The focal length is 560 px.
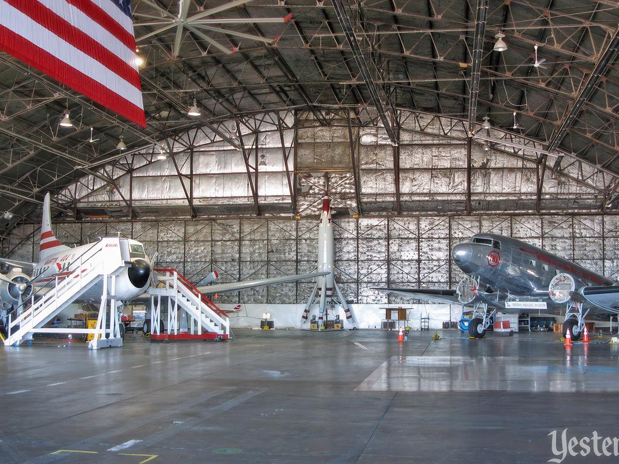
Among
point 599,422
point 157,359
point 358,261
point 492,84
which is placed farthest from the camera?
point 358,261

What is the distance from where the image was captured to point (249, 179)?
150ft

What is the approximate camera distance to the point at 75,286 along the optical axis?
2420 cm

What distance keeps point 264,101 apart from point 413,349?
2827cm

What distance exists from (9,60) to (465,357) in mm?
25718

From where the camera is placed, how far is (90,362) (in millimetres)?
16968

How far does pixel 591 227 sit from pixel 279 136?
25927mm

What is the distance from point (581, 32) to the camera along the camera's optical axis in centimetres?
2655

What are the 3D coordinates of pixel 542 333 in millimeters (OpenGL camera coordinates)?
(15877, -6926, -37674)

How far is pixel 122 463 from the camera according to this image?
5.84 metres

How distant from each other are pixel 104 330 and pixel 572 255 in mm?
35074

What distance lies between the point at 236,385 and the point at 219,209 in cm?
3706

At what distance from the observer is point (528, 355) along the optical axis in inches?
738

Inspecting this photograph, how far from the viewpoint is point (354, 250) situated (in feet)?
151

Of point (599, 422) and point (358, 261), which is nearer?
point (599, 422)

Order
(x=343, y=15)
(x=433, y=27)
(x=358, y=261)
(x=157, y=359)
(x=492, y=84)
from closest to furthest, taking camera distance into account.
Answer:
(x=157, y=359)
(x=343, y=15)
(x=433, y=27)
(x=492, y=84)
(x=358, y=261)

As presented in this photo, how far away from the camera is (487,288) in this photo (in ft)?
92.3

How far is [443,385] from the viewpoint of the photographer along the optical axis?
11.6 metres

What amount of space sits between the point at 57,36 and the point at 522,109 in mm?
33264

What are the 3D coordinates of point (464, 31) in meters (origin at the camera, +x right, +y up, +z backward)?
(7.59, 9.83, -27.13)

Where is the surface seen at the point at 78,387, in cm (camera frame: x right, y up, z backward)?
(-476, -320, -1165)

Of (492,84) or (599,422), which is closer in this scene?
(599,422)

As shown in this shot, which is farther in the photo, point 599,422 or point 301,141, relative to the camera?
point 301,141
